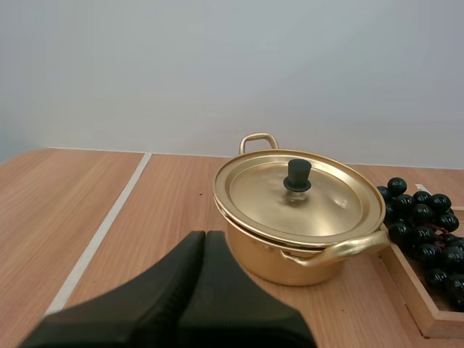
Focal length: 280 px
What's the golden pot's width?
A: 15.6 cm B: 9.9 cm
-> A: 15.6 cm
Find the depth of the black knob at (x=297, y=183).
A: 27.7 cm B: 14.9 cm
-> A: 27.7 cm
